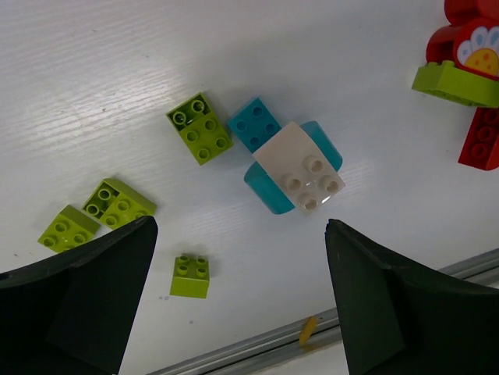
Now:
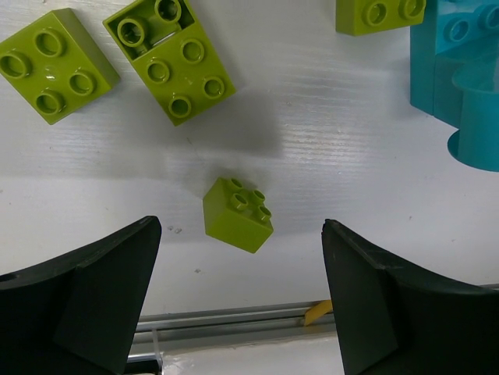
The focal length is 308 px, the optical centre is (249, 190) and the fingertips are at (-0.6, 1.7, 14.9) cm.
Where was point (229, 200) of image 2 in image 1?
[176, 270]
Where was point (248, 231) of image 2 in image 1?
[194, 286]
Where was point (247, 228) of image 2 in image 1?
[193, 284]
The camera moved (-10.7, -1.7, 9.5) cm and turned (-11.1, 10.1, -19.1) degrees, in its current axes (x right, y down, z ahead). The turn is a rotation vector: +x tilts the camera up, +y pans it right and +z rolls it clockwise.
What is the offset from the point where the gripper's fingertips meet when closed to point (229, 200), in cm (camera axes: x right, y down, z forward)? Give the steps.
Same point in image 1: (176, 270)
Lens distortion: small
Corrected for the turn = (176, 270) rotated by (11.1, -10.1, 19.1) degrees = (105, 174)
Shift in x = 105 - 229 = -124 px
Pixels from centre = 105 - 249 = -144 px
Depth = (focal length * move right - pixels from centre * move ahead) / shift = (308 * (-10.7) - (-144) * 9.5) / (-124) = (-3295.6 - (-1368)) / (-124) = -1927.6 / (-124) = 15.5 cm
Right of the camera = (x - centre x) * depth / focal length = (229 - 249) * 15.5 / 308 = -1.0 cm
Down from the camera = (y - centre y) * depth / focal length = (200 - 190) * 15.5 / 308 = 0.5 cm
Offset = (right, down, depth) - fingertips = (-1.0, 0.5, 15.5) - (-0.6, 1.7, 14.9) = (-0.4, -1.2, 0.6) cm
Between the fingers? maybe
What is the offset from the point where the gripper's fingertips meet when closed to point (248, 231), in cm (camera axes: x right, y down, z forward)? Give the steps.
Same point in image 1: (194, 286)
Lens distortion: small
Corrected for the turn = (194, 286) rotated by (11.1, -10.1, 19.1) degrees = (120, 195)
Shift in x = 120 - 248 = -128 px
Pixels from centre = 120 - 249 = -129 px
Depth = (focal length * move right - pixels from centre * move ahead) / shift = (308 * (-10.7) - (-129) * 9.5) / (-128) = (-3295.6 - (-1225.5)) / (-128) = -2070.1 / (-128) = 16.2 cm
Right of the camera = (x - centre x) * depth / focal length = (248 - 249) * 16.2 / 308 = -0.1 cm
Down from the camera = (y - centre y) * depth / focal length = (231 - 190) * 16.2 / 308 = 2.2 cm
Offset = (right, down, depth) - fingertips = (-0.1, 2.2, 16.2) - (-0.6, 1.7, 14.9) = (0.5, 0.5, 1.3) cm
Between the fingers? maybe
